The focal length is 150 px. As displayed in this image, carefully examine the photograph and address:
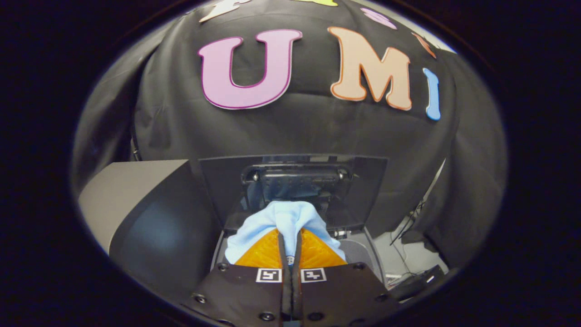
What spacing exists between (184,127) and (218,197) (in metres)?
0.33

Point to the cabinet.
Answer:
(136, 190)

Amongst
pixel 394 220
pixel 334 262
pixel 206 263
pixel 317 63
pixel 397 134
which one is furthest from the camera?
pixel 394 220

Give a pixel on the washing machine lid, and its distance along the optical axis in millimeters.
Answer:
[295, 190], 260 millimeters

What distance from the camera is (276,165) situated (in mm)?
241

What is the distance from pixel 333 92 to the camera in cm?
34.9

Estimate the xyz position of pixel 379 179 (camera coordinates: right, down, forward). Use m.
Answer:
(0.173, 0.023, 0.266)

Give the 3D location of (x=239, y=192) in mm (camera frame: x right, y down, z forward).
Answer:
(-103, 50, 264)

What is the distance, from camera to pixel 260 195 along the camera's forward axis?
0.875 feet

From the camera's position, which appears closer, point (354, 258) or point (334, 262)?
point (334, 262)

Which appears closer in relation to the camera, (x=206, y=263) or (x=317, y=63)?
(x=206, y=263)

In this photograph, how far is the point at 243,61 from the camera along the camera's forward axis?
294 millimetres

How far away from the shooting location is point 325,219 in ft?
1.00

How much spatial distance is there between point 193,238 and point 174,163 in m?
0.18

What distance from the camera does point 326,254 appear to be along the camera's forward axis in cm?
8.4

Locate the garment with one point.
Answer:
(290, 218)

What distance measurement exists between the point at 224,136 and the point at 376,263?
22.25 inches

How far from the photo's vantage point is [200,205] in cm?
27.7

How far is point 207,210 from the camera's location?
1.002 ft

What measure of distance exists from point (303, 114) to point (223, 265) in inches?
16.14
